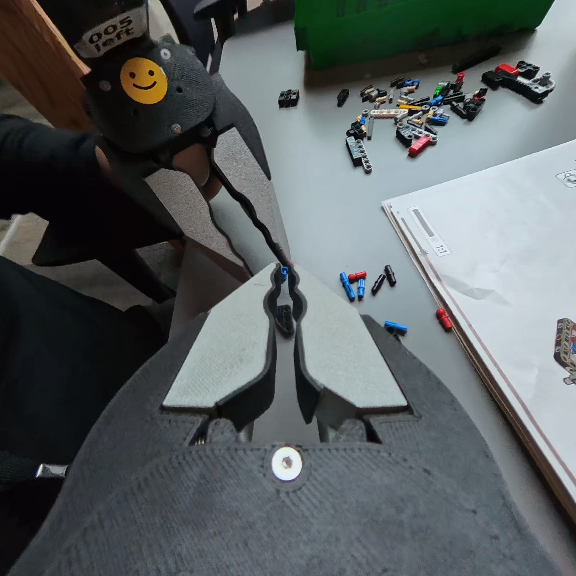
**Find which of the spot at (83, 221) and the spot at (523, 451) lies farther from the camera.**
The spot at (83, 221)

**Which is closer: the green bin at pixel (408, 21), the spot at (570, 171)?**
The spot at (570, 171)

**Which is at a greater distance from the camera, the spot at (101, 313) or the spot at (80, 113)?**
The spot at (80, 113)

